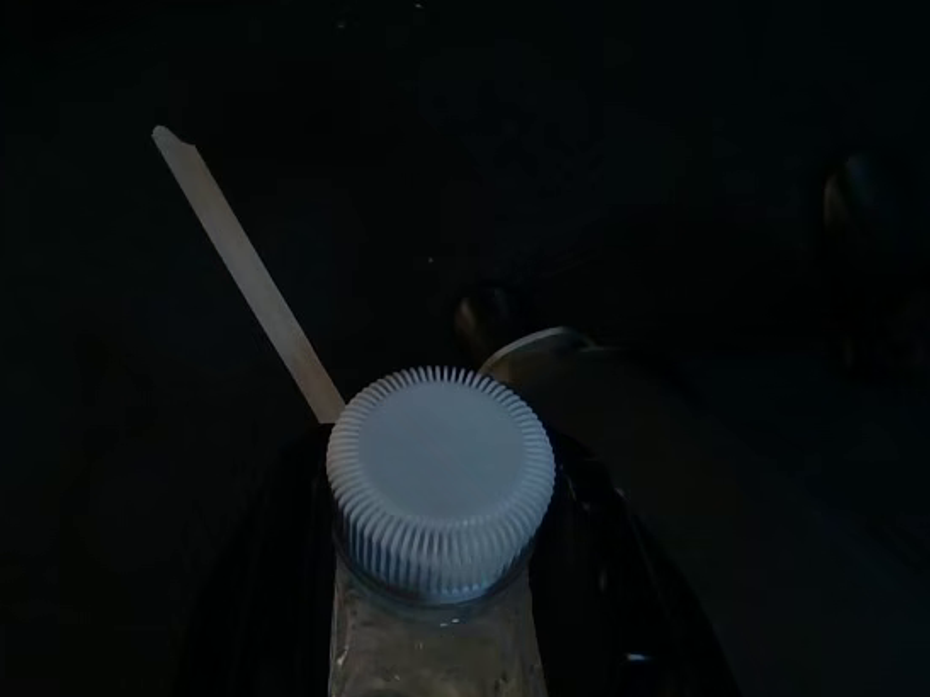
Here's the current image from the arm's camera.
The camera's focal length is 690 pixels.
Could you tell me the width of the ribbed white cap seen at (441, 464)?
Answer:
27 mm.
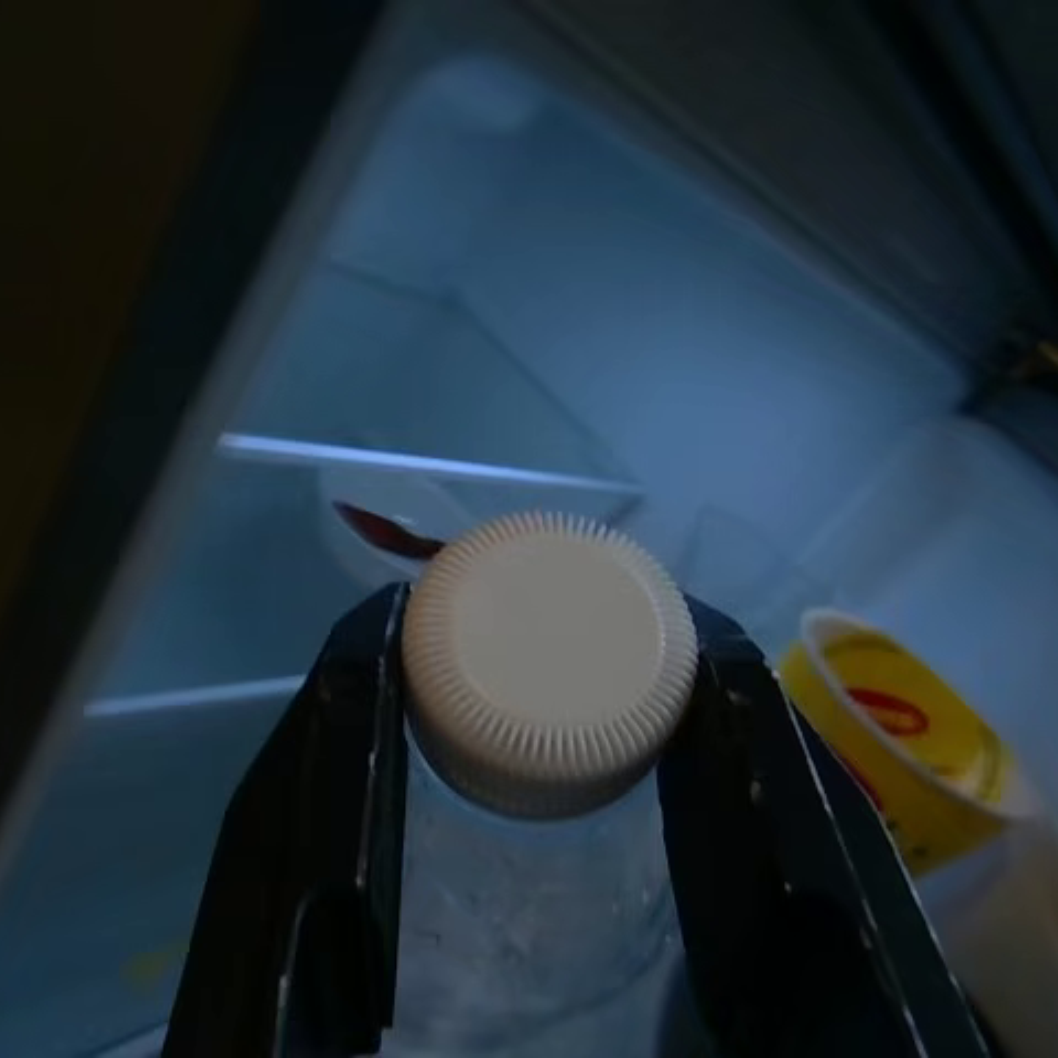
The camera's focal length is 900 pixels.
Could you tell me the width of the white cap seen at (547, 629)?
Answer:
28 mm.
